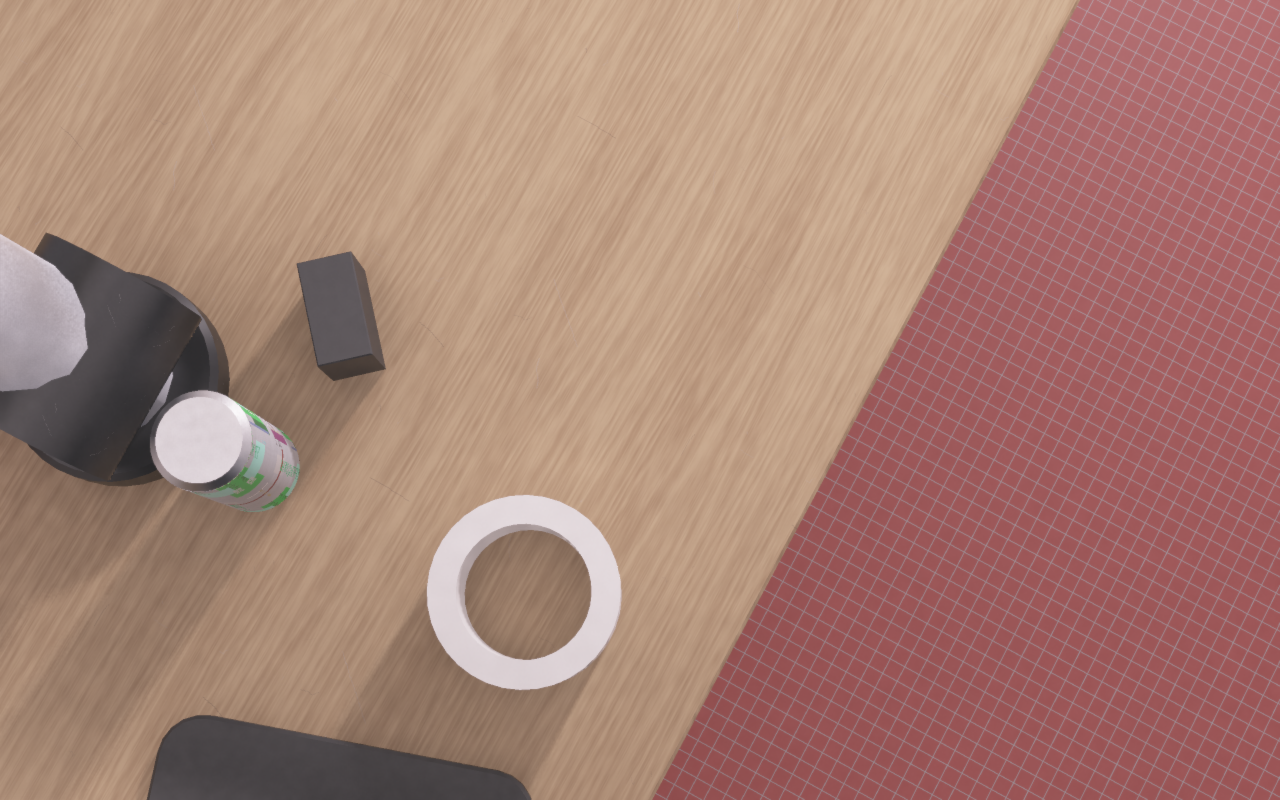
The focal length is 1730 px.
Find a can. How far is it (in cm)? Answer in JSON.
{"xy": [223, 452], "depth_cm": 89.1}
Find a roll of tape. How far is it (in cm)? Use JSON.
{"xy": [461, 561], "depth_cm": 96.8}
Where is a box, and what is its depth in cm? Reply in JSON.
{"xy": [340, 316], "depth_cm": 98.5}
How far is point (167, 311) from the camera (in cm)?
92.0
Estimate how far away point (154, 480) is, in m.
1.018
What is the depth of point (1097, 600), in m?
1.676
